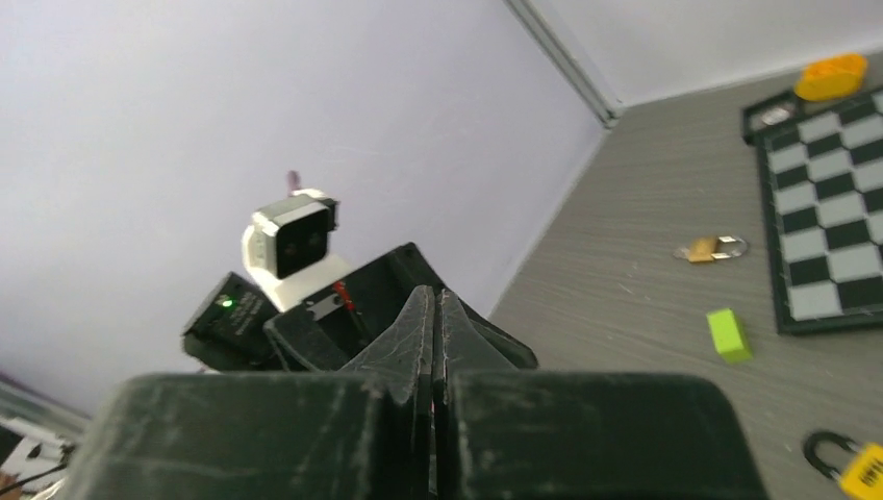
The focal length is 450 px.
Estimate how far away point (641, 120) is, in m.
0.87
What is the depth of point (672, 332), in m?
0.54
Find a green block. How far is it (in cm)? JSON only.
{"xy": [731, 346], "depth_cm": 45.7}
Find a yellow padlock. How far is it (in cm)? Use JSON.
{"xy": [859, 479], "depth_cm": 33.0}
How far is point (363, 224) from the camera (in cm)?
79.9
